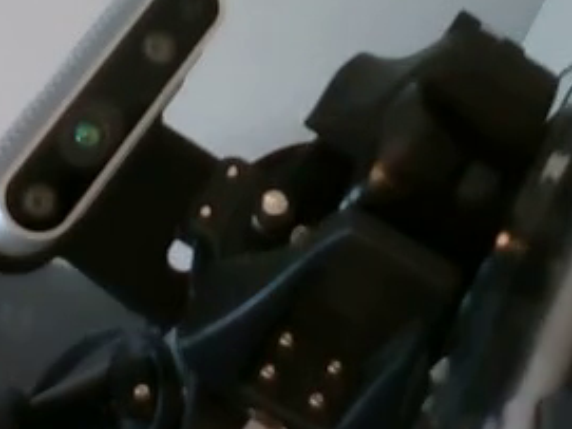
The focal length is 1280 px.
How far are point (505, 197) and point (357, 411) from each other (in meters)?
0.050

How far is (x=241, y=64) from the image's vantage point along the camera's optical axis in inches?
50.26

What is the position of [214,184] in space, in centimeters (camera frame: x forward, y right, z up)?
(31.2, -1.7, 0.7)

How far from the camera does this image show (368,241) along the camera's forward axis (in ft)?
0.778

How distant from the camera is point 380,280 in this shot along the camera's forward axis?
0.780ft

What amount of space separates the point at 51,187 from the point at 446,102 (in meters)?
0.108

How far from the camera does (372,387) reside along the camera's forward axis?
245 millimetres

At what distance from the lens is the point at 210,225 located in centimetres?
30.5

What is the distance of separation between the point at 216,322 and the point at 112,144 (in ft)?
0.255

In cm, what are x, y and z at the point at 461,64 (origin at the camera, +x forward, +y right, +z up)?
(24.8, 3.4, 2.9)

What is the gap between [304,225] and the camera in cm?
28.9

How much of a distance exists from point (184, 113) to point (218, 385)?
1.045m

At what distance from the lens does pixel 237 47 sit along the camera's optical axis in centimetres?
127.0

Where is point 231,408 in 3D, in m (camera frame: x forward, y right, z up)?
(0.270, -0.011, -0.040)

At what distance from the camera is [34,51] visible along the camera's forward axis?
123.4 cm

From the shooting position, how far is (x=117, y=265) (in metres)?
0.313

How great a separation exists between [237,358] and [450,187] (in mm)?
53
